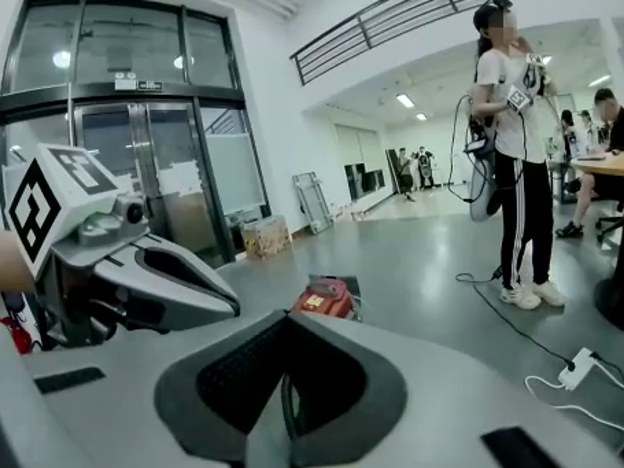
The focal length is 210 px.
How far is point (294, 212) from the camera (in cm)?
368.2
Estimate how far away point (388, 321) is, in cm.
110.3
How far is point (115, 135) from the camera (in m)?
2.03
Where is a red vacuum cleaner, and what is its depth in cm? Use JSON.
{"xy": [328, 298], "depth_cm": 80.4}
